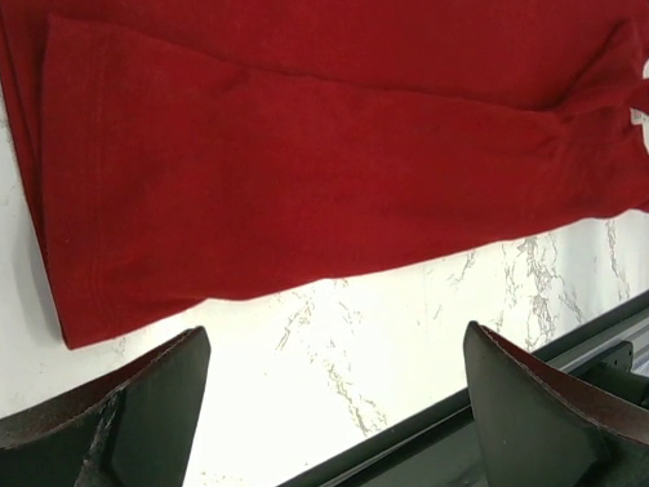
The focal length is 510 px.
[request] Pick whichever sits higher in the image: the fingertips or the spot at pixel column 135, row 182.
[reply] the spot at pixel column 135, row 182
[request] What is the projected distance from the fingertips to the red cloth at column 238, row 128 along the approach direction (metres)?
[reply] 0.16
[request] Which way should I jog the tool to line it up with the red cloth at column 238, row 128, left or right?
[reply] left
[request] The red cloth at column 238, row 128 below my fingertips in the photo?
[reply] no
